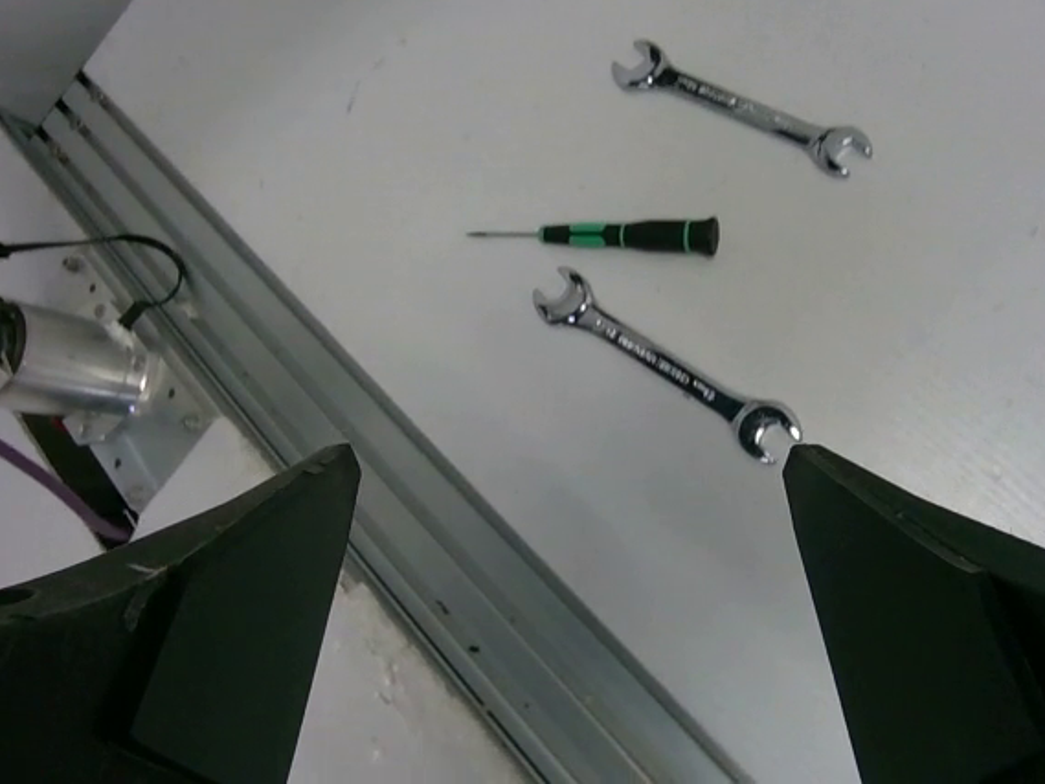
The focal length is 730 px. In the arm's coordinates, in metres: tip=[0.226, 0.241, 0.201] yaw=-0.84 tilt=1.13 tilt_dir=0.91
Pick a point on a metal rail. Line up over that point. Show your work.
Metal rail: at (572, 702)
Where the gripper would land: (730, 502)
Error right in the image ≈ -0.082 m
Error up in the image ≈ -0.093 m
Image right, in the arm's axes = (cos(yaw), sin(yaw)) = (cos(-0.84), sin(-0.84)) = (0.667, -0.745)
Image up, in the arm's axes = (-sin(yaw), cos(yaw)) = (0.745, 0.667)
Move = error right × image right + error up × image up = -0.082 × (0.667, -0.745) + (-0.093) × (0.745, 0.667) = (-0.124, -0.001) m
New position = tip + move = (0.226, 0.241) + (-0.124, -0.001) = (0.102, 0.240) m
Distance to move = √((-0.124)² + (-0.001)²) = 0.124 m
Lined up before moving (within 0.02 m)? 0.124 ≥ 0.02, so no
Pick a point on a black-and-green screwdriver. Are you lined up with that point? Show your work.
Black-and-green screwdriver: at (685, 237)
Where the gripper would land: (730, 502)
Error right in the image ≈ -0.011 m
Error up in the image ≈ 0.130 m
Image right, in the arm's axes = (cos(yaw), sin(yaw)) = (cos(-0.84), sin(-0.84)) = (0.667, -0.745)
Image up, in the arm's axes = (-sin(yaw), cos(yaw)) = (0.745, 0.667)
Move = error right × image right + error up × image up = -0.011 × (0.667, -0.745) + 0.130 × (0.745, 0.667) = (0.090, 0.095) m
New position = tip + move = (0.226, 0.241) + (0.090, 0.095) = (0.316, 0.336) m
Distance to move = √(0.090² + 0.095²) = 0.131 m
Lined up (within 0.02 m)? 0.131 ≥ 0.02, so no
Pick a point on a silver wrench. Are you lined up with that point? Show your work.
Silver wrench: at (823, 142)
Where the gripper would land: (730, 502)
Error right in the image ≈ 0.059 m
Error up in the image ≈ 0.174 m
Image right, in the arm's axes = (cos(yaw), sin(yaw)) = (cos(-0.84), sin(-0.84)) = (0.667, -0.745)
Image up, in the arm's axes = (-sin(yaw), cos(yaw)) = (0.745, 0.667)
Move = error right × image right + error up × image up = 0.059 × (0.667, -0.745) + 0.174 × (0.745, 0.667) = (0.169, 0.072) m
New position = tip + move = (0.226, 0.241) + (0.169, 0.072) = (0.395, 0.313) m
Distance to move = √(0.169² + 0.072²) = 0.184 m
Lined up (within 0.02 m)? 0.184 ≥ 0.02, so no
